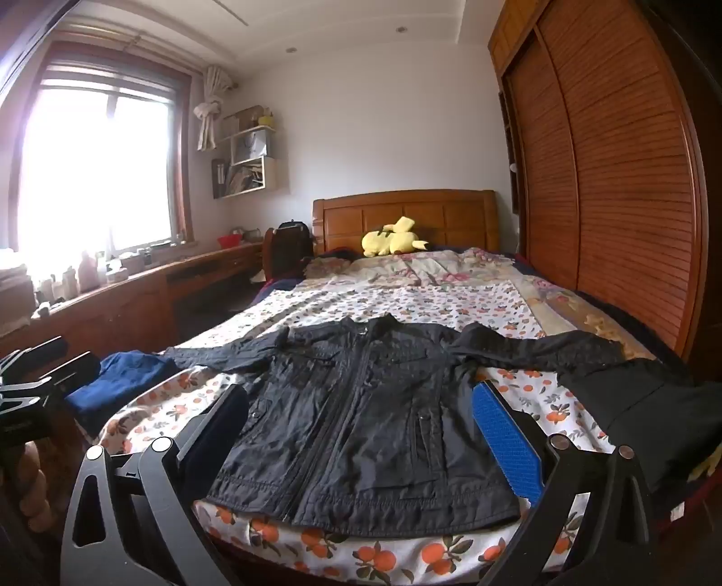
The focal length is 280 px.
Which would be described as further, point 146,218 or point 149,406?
point 146,218

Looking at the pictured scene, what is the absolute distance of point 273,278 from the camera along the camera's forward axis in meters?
1.608

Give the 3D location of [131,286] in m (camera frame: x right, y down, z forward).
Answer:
(-1.142, -0.095, 1.016)

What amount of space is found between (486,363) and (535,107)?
1.497 meters

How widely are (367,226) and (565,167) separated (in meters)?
1.505

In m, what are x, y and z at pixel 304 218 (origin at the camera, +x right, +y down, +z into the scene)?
(-0.506, -0.762, 2.304)

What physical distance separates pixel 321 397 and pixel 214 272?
154.0 cm

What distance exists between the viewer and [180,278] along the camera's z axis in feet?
4.567

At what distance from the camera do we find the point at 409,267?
1.695m

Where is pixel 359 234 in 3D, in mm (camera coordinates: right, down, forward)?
(-23, -562, 2132)

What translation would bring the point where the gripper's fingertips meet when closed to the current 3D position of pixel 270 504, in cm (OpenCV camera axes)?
(-11.5, 20.6, 13.3)

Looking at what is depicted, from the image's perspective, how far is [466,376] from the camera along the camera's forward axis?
20.27 inches

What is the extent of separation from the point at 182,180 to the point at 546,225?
257.0 cm

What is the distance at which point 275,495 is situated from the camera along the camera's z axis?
278 mm

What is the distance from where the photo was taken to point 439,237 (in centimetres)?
200.9

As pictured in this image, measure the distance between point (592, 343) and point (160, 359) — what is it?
1.114 m

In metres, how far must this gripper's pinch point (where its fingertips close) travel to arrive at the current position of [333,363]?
0.562

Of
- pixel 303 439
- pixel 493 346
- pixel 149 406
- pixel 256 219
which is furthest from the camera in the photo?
pixel 256 219

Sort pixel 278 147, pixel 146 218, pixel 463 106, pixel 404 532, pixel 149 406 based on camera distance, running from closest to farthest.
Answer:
pixel 404 532
pixel 149 406
pixel 146 218
pixel 463 106
pixel 278 147

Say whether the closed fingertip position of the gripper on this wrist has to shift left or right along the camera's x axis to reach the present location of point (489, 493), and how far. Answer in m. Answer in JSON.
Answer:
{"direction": "right", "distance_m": 0.148}

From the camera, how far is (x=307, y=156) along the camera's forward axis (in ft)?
6.981

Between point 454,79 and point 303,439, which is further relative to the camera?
point 454,79

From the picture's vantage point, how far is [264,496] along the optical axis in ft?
0.905

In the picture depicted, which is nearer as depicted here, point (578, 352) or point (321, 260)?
point (578, 352)

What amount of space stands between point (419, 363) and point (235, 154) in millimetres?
2391

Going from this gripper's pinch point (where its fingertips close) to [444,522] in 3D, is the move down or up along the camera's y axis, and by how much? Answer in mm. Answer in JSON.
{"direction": "down", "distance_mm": 204}

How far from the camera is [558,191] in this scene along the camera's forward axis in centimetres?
105.0
